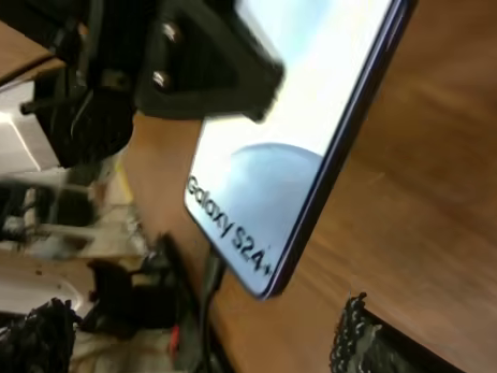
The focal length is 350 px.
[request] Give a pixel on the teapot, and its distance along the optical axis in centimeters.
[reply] no teapot in this image
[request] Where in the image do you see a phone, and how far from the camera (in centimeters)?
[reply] (283, 183), 11.5 cm
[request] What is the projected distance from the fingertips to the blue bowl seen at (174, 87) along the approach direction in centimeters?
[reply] blue bowl not found
